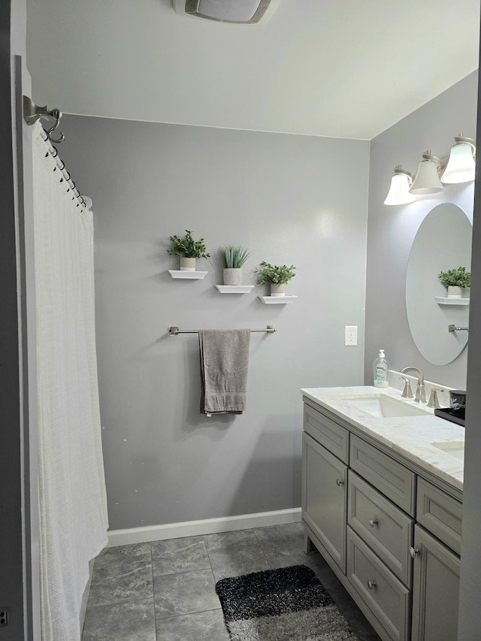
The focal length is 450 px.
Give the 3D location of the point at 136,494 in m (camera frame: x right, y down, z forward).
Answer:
(-0.60, 1.00, 2.60)

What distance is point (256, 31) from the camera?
65.6 inches

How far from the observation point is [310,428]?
2.39 meters

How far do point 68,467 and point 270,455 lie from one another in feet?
5.39

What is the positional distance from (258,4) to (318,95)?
0.82m

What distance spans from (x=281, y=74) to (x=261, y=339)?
1.42m

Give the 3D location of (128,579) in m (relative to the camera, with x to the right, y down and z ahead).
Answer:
(-0.56, 1.30, 2.27)

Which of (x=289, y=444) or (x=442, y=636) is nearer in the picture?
(x=442, y=636)

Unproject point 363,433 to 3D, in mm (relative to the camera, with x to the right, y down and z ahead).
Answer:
(489, 449, 1802)

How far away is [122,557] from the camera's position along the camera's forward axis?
247 centimetres

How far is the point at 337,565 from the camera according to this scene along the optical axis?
6.68 ft

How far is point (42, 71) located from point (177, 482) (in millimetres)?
2202

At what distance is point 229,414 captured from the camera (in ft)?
8.87

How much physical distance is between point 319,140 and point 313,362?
53.9 inches

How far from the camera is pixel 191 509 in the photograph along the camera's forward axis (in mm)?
2686

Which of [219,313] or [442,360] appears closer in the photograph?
[442,360]

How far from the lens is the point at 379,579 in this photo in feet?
5.48

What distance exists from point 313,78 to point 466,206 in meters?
0.89

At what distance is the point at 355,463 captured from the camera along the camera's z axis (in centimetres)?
188

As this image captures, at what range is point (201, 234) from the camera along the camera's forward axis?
2641 millimetres

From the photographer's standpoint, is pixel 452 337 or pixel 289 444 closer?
pixel 452 337

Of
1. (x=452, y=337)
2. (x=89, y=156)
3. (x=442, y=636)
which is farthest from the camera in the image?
(x=89, y=156)

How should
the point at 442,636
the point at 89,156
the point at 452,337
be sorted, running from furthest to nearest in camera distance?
the point at 89,156 > the point at 452,337 > the point at 442,636
